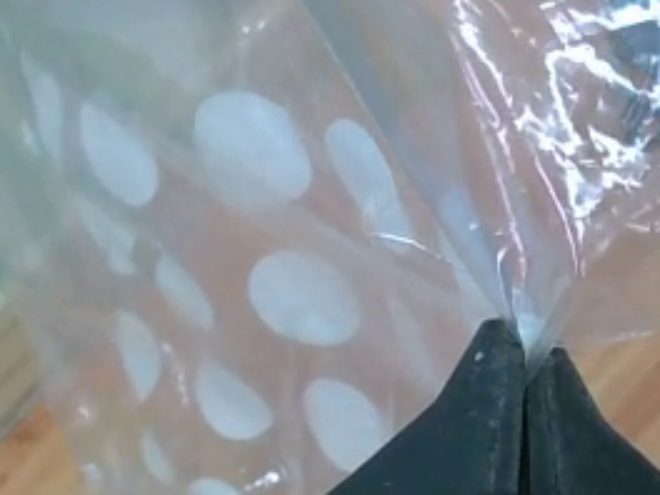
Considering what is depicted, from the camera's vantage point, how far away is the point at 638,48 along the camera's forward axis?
12.1 cm

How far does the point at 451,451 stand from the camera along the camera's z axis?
9.6 centimetres

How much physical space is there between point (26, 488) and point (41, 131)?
0.826 ft

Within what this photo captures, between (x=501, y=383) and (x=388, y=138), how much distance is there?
0.172ft

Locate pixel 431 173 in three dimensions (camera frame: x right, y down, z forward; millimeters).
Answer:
(16, -11, 149)

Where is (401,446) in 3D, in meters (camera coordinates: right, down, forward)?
(0.007, 0.020, 0.098)

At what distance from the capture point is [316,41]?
16.1cm

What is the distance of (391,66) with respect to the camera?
15.0 centimetres

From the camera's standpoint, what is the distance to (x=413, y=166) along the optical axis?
15.3cm

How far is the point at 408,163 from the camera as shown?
0.154 metres

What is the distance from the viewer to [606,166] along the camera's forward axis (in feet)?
0.400

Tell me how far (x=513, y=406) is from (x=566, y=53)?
0.157 ft

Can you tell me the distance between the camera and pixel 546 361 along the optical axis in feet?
0.416

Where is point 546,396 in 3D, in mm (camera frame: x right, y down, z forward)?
(25, 17, 112)

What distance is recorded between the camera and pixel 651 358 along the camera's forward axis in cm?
34.7
